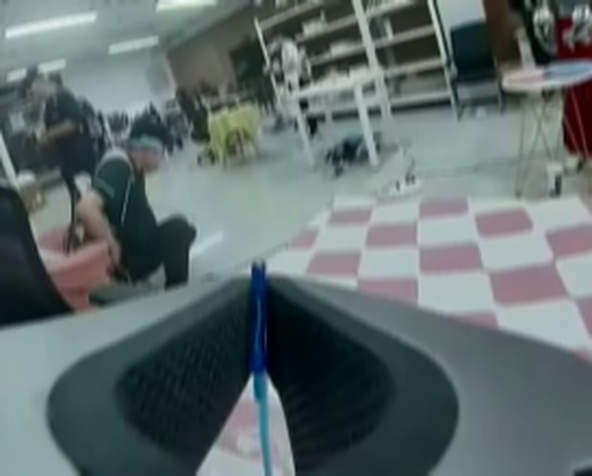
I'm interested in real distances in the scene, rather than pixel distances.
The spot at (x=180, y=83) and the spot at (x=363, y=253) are 564 cm apart.
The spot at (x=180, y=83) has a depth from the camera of 505 cm.
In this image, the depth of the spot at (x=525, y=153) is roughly 217 cm.
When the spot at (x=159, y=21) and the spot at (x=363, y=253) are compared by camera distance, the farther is the spot at (x=159, y=21).
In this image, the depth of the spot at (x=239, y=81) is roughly 503 cm.
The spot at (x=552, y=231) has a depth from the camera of 43 cm.
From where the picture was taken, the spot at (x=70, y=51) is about 392 cm away.
